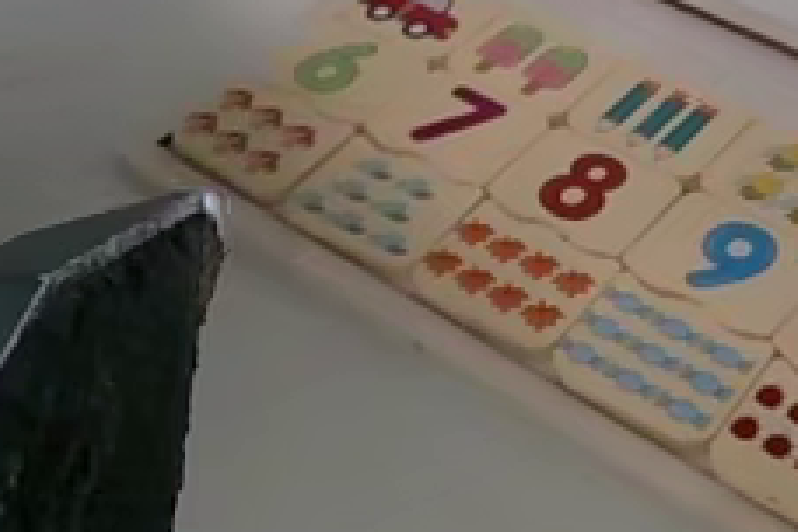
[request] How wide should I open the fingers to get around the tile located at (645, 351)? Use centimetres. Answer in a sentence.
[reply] The real-world width of the tile located at (645, 351) is close to 3.4 centimetres.
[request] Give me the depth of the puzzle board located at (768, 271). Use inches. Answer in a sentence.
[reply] Looking through the camera, the puzzle board located at (768, 271) is about 10.6 inches away.
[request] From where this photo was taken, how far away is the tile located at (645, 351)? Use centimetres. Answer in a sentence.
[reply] The camera sees the tile located at (645, 351) at a depth of 25.6 centimetres.
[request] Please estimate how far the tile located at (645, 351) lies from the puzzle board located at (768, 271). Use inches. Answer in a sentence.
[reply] Taking depth into account, the tile located at (645, 351) and the puzzle board located at (768, 271) are 1.3 inches apart.
